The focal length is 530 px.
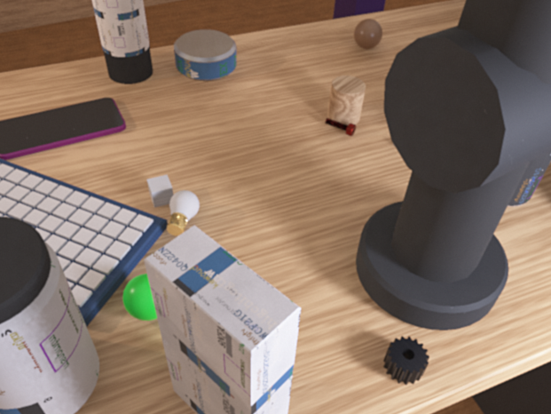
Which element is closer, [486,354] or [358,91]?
[486,354]

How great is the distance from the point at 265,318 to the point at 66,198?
34.3 cm

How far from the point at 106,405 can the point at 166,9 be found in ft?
8.748

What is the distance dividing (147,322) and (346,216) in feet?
0.749

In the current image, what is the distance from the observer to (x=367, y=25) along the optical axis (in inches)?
30.43

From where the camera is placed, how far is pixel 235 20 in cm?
269.9

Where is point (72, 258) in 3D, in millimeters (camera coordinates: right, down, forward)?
(-184, 47, 479)

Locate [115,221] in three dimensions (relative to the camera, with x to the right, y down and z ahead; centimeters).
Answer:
(-15.6, 1.4, 51.7)

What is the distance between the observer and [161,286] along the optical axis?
298mm

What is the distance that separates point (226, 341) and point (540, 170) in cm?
41.0

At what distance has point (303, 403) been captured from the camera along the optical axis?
0.407 metres

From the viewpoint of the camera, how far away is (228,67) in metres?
0.724

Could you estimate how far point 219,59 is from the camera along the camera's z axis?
2.313 feet

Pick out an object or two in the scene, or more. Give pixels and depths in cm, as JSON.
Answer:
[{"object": "bolt", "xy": [342, 126], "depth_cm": 64.9}, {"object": "box", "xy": [224, 340], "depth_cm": 27.3}, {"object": "gear", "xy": [405, 360], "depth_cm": 41.5}, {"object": "phone", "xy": [56, 128], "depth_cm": 62.6}]

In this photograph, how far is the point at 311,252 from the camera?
0.516 meters

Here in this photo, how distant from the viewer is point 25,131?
61.9 cm

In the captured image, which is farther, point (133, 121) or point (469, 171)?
point (133, 121)

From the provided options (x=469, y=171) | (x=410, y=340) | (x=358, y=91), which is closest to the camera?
(x=469, y=171)
